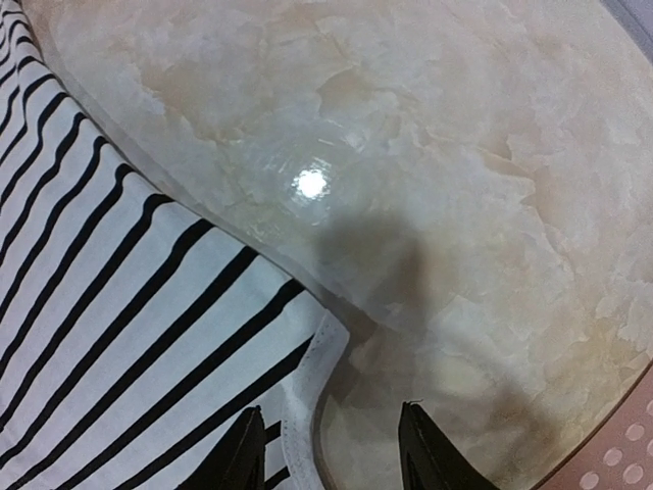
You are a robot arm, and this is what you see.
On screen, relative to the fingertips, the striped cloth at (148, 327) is higher.
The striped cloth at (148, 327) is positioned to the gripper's left.
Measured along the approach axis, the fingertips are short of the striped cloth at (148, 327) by 3.5 centimeters.
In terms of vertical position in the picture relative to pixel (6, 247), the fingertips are further down.
